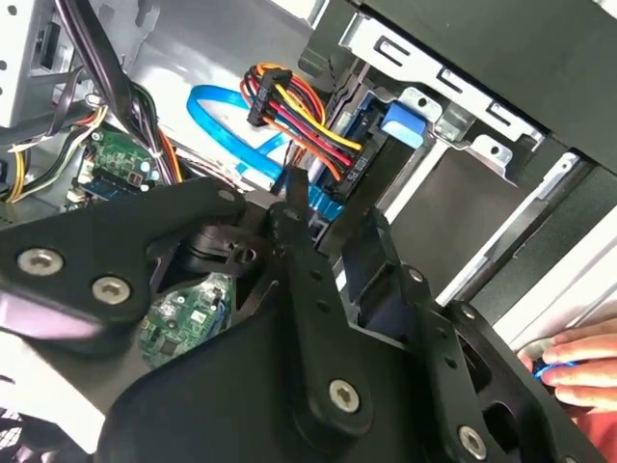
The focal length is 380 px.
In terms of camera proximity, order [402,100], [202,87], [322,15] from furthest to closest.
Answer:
[202,87]
[402,100]
[322,15]

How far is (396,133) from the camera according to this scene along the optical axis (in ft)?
0.49

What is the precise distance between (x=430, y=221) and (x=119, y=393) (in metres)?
0.23

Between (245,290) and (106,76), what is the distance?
5.40 inches

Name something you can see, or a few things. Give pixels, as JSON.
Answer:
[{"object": "multicoloured power cable", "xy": [300, 116]}]

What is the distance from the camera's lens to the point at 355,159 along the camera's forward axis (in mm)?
152

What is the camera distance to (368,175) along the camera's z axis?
16.4 centimetres

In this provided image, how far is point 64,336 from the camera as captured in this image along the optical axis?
0.06 meters

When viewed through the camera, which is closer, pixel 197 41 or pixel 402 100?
pixel 402 100

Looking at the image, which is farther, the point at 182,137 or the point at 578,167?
the point at 182,137

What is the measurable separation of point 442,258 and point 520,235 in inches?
2.42

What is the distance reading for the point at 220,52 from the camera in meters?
0.28

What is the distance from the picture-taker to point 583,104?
0.422 ft

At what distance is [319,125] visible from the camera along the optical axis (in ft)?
0.51

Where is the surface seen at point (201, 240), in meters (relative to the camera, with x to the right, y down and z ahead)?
(-0.027, 0.003, 0.099)

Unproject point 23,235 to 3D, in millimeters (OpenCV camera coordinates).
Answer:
(-49, 1, 66)

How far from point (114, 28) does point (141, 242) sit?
0.687 feet

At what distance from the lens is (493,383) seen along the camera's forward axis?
96 mm
